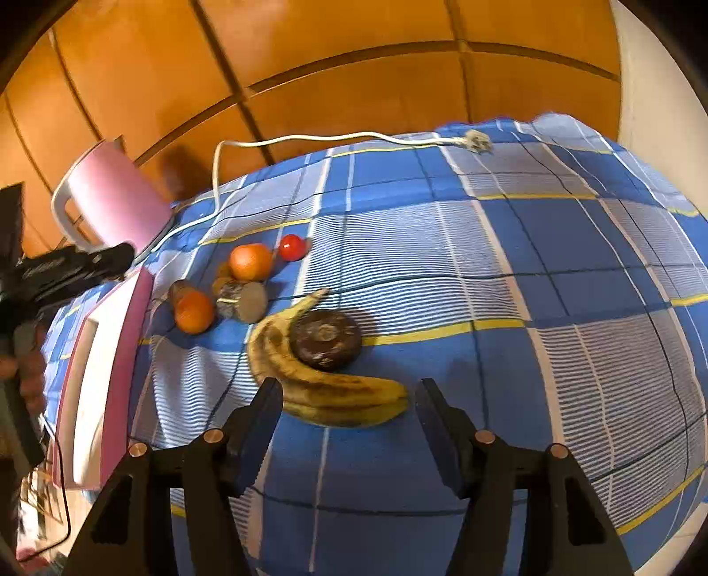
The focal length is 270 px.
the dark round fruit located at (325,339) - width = 1.7 inches
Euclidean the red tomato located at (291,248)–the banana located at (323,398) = 6.0 inches
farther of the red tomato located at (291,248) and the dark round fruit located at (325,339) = the red tomato
